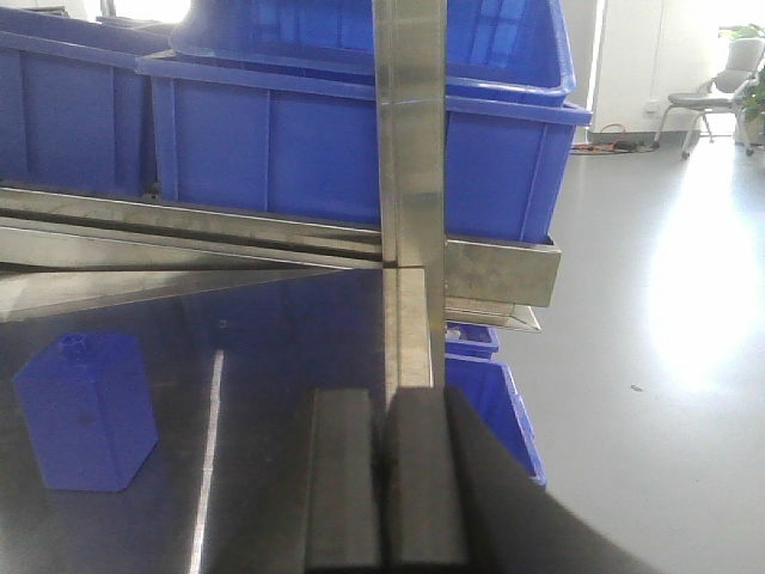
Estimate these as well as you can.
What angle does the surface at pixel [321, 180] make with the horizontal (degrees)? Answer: Around 90°
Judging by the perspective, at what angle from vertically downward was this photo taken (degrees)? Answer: Around 67°
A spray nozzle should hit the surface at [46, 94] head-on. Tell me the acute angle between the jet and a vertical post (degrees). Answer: Around 87°
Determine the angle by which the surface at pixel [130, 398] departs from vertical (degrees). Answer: Around 3°
